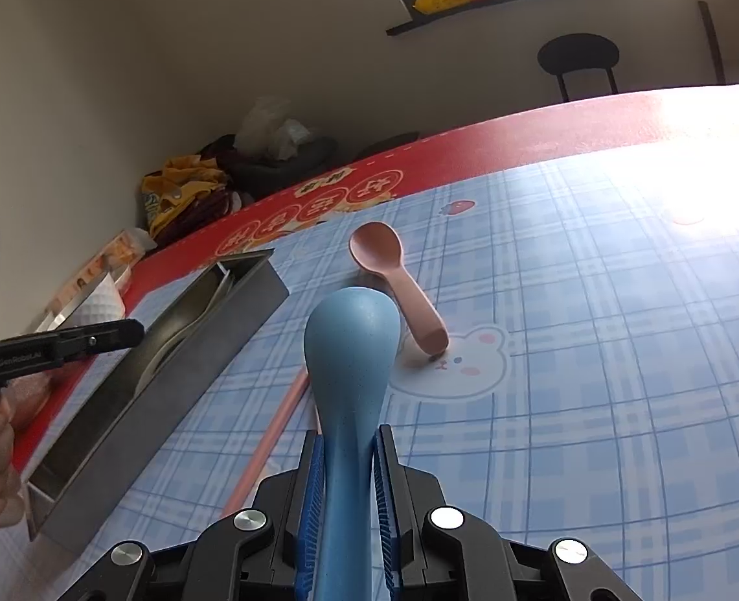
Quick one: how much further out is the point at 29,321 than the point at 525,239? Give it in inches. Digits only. 17.1
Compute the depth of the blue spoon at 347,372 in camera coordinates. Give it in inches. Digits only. 5.0
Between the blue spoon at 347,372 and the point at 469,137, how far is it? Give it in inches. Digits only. 17.0
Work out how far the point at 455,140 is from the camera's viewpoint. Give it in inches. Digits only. 18.9
